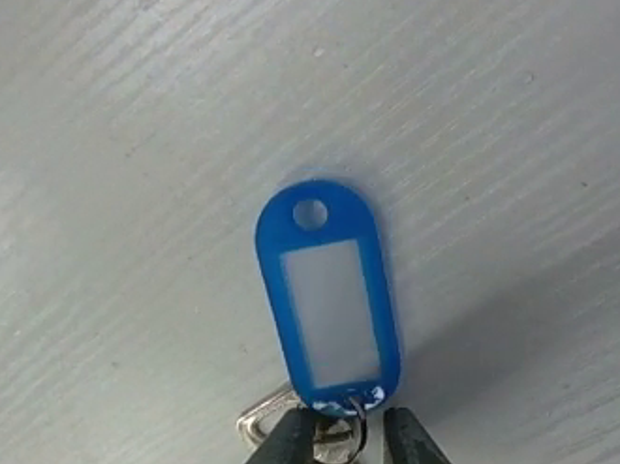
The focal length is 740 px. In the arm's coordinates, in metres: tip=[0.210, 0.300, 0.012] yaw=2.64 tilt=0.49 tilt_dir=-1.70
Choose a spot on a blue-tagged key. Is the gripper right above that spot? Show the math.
Blue-tagged key: pixel (318, 233)
Where the gripper would land: (349, 421)
Gap right in the picture ≈ -0.006 m
Gap up in the picture ≈ 0.039 m
Picture right, in the arm's axes = (cos(yaw), sin(yaw)) = (cos(2.64), sin(2.64)) = (-0.877, 0.481)
Picture up, in the arm's axes = (-sin(yaw), cos(yaw)) = (-0.481, -0.877)
Move = gap right × picture right + gap up × picture up = -0.006 × (-0.877, 0.481) + 0.039 × (-0.481, -0.877) = (-0.013, -0.037) m
New position = tip + move = (0.210, 0.300) + (-0.013, -0.037) = (0.197, 0.263) m
Length of the move = √((-0.013)² + (-0.037)²) = 0.039 m
Lined up (within 0.02 m)? 0.039 ≥ 0.02, so no
